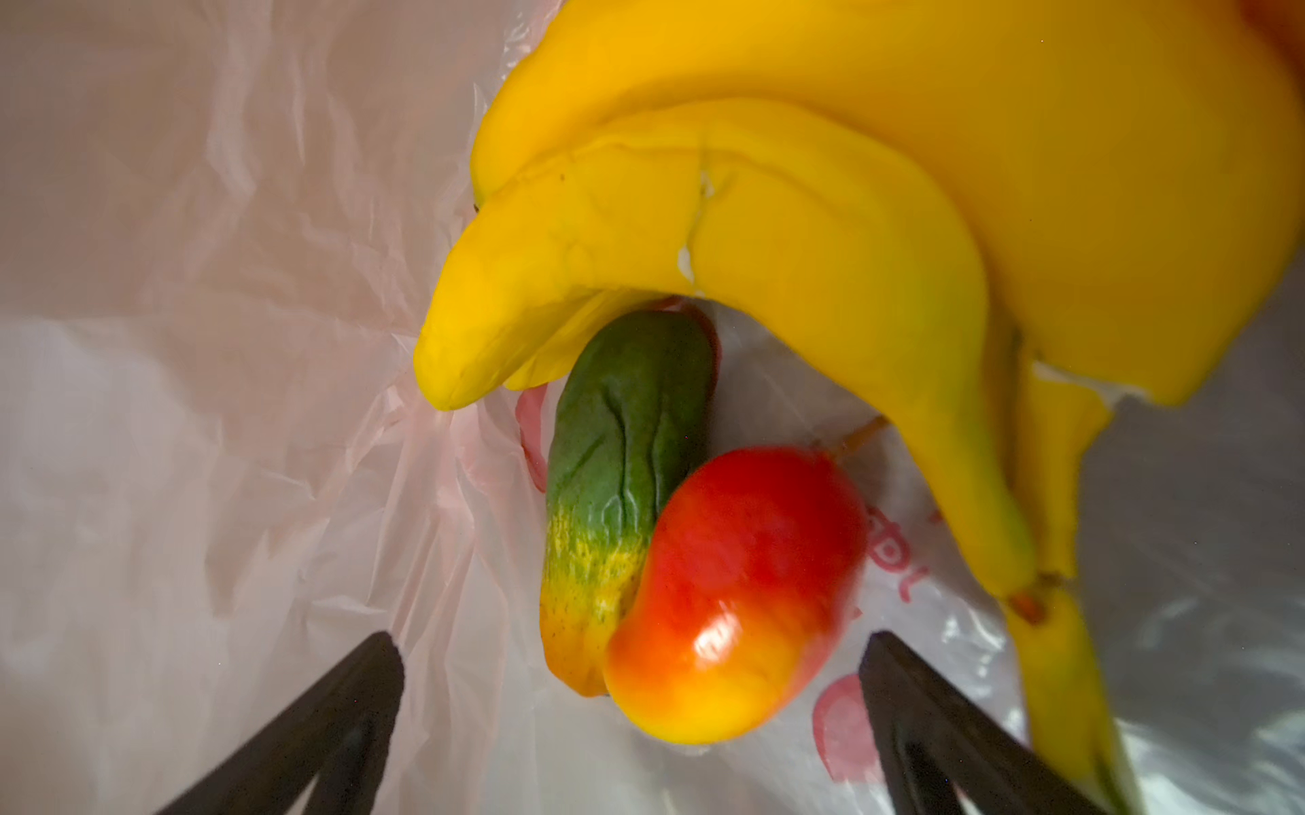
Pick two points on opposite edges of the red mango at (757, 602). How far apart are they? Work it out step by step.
Actual span ≈ 4.7 cm
Edges: (647, 558), (840, 635)
Apparent span = √((840 - 647)² + (635 - 558)²) = 208 px
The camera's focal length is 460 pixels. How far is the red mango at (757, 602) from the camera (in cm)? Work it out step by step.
Depth = focal length · actual span / apparent span = 460 · 4.7 / 208 = 10.4 cm
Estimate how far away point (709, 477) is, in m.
0.115
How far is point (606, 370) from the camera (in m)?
0.136
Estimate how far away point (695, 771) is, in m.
0.162
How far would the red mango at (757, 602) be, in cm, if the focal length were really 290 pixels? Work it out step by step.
Depth = focal length · actual span / apparent span = 290 · 4.7 / 208 = 6.6 cm
